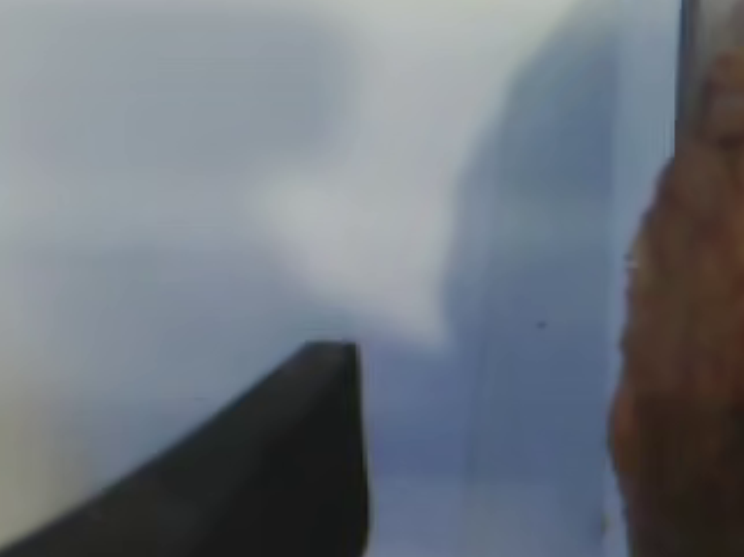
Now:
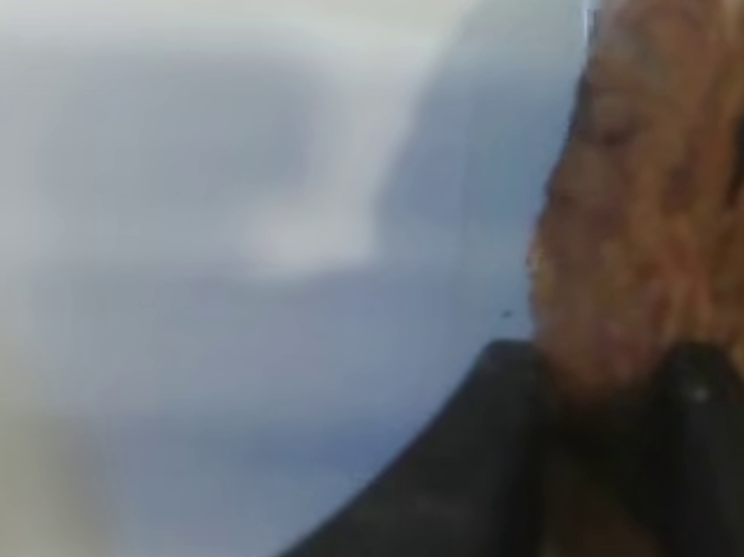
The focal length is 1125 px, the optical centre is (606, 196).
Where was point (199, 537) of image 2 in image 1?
hidden
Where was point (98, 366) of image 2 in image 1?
[106, 373]
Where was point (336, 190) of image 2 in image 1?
[371, 190]
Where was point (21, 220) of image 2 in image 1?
[25, 215]
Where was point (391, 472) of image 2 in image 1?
on the gripper
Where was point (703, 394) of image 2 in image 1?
on the gripper
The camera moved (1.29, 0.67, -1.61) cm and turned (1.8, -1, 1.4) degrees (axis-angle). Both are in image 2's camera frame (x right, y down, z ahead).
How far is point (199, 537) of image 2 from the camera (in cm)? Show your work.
In image 1: hidden, so can't triangulate
Depth by eye ≈ 21.4 cm
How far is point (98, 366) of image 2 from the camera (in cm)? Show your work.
In image 1: (106, 373)
Lens distortion: small
Corrected for the turn = (106, 373) rotated by (-1.8, 1, -1.4) degrees = (131, 420)
Disparity in y = 420 − 366 = 54 px
Pixels from centre = 420 − 196 = 224 px
Depth = (focal length × move down − pixels from centre × move ahead) ÷ disparity = (1125 × 0.67 − 224 × (-1.61)) ÷ 54 = (753.75 − (-360.64)) ÷ 54 = 1114.39 ÷ 54 = 20.6 cm
